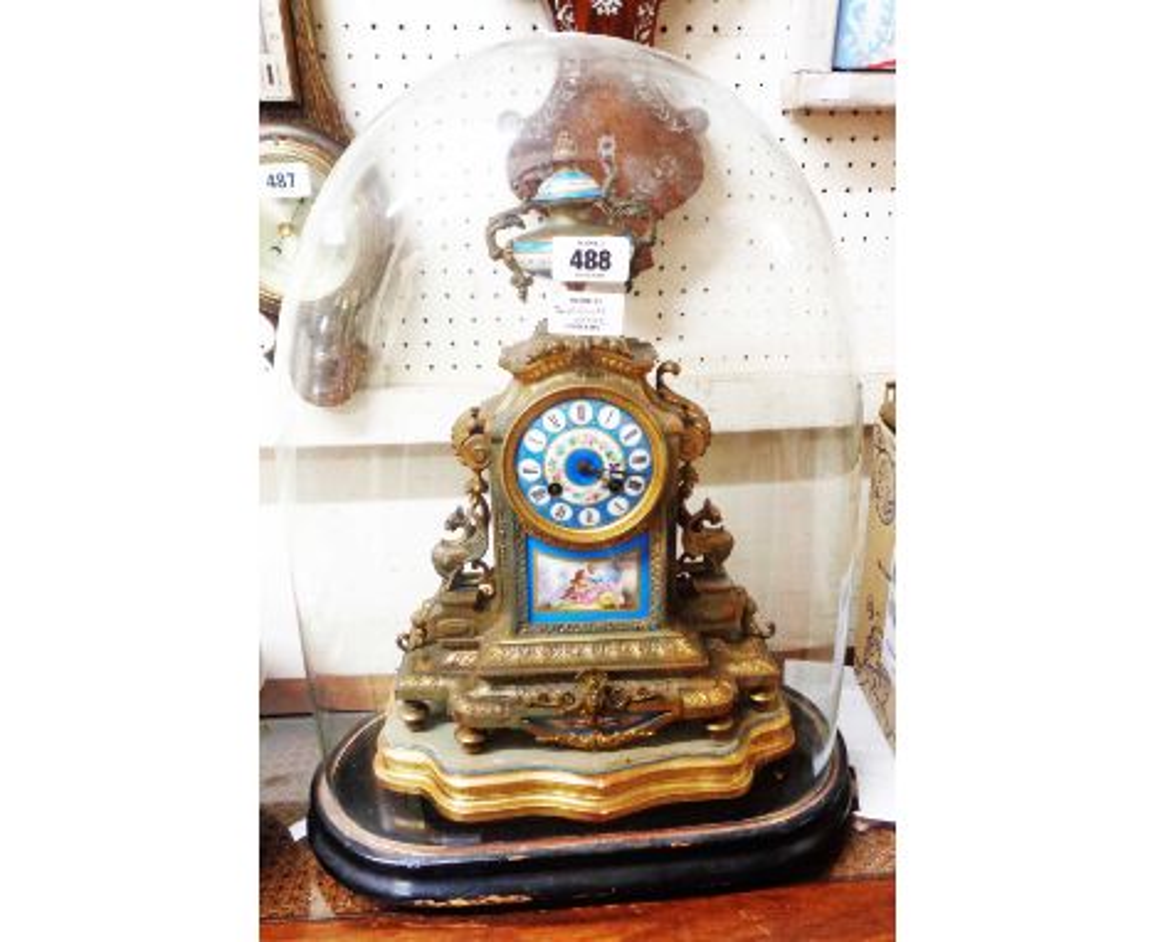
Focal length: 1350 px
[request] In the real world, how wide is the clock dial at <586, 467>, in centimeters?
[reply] Side to side, the width of the clock dial at <586, 467> is about 9.1 centimeters.
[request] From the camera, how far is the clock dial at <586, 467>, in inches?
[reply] The clock dial at <586, 467> lies at roughly 31.3 inches from the camera.
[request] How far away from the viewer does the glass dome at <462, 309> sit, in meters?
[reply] From the viewpoint of this photo, the glass dome at <462, 309> is 0.896 meters away.
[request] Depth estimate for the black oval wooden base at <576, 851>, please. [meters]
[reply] From where the picture was taken, the black oval wooden base at <576, 851> is about 0.791 meters away.
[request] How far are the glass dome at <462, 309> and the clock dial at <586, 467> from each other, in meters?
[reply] The glass dome at <462, 309> and the clock dial at <586, 467> sit about 0.167 meters from each other.
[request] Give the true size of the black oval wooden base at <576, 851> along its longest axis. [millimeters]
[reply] Physically, the black oval wooden base at <576, 851> is about 314 millimeters in length.
